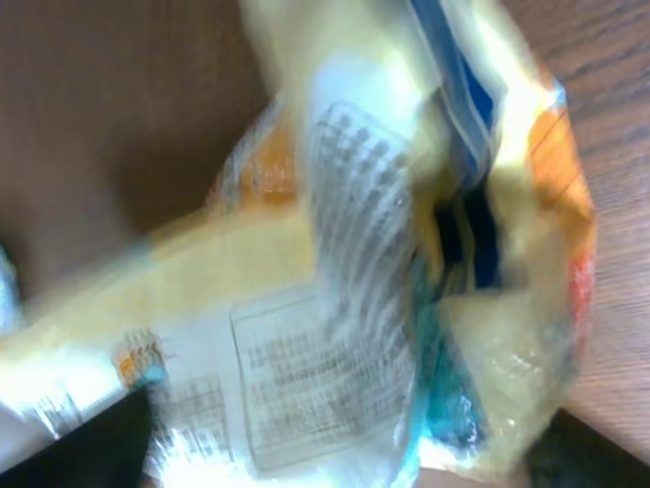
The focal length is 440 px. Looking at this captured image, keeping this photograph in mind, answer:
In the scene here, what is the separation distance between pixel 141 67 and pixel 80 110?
1.40 inches

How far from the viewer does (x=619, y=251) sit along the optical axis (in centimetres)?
11.5

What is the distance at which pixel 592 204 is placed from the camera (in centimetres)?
11.3

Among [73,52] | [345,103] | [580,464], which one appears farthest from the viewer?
[73,52]

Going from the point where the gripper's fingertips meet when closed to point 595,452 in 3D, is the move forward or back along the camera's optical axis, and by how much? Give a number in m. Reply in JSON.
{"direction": "back", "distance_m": 0.032}

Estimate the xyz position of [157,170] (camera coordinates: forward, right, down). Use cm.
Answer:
(16.1, -6.1, -2.7)

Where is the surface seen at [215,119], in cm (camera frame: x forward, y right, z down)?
(14.4, -3.6, -4.1)

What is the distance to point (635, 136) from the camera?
0.342ft

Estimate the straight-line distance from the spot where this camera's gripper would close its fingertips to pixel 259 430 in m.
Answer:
0.047

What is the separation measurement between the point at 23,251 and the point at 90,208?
0.057 meters

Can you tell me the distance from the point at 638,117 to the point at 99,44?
163mm

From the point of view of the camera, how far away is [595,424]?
13.8cm

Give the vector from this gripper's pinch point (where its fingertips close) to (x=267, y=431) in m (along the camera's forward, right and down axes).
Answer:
(0.035, -0.019, 0.021)

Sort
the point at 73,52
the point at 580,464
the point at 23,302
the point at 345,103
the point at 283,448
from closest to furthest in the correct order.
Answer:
the point at 580,464 < the point at 345,103 < the point at 283,448 < the point at 73,52 < the point at 23,302

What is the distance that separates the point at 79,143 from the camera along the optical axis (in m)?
0.170

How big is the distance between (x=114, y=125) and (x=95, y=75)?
18 millimetres

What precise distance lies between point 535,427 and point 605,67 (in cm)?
8.3

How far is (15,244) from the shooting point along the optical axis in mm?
211

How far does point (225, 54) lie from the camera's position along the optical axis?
13.4 cm

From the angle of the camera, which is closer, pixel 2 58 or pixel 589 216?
pixel 589 216

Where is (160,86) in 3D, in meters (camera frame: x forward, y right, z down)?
(0.147, -0.055, -0.053)

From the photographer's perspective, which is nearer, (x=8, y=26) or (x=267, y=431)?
(x=267, y=431)

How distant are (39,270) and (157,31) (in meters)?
0.137

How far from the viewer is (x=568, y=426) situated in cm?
7.1

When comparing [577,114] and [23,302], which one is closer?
[577,114]

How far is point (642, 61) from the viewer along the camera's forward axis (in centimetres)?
9.8

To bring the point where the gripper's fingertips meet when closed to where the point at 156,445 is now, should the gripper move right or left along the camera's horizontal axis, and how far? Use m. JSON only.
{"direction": "left", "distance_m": 0.035}
